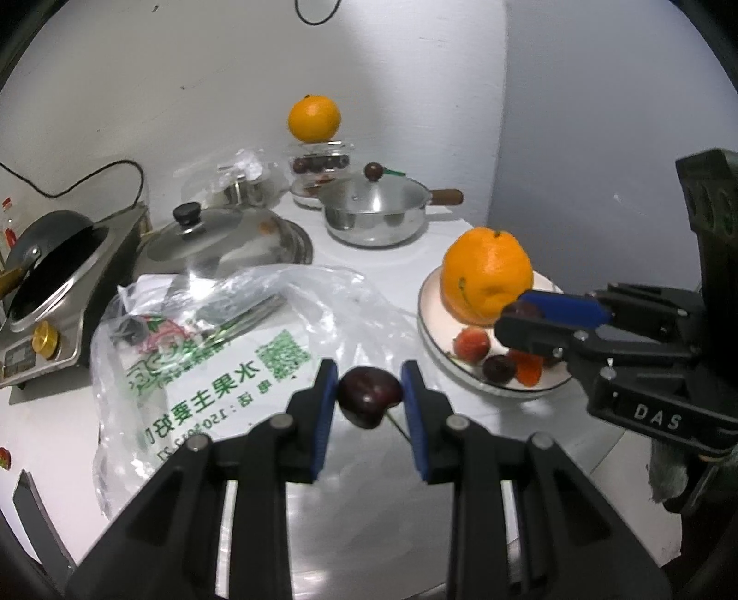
* **the white plate seen at (424,323) depth from viewpoint (meters):** 0.241
* **the printed plastic bag seen at (221,350)/the loose cherry seen at (498,368) closer to camera:** loose cherry
* **the dark cherry seen at (369,398) vs the strawberry seen at (471,344) nearer:** dark cherry
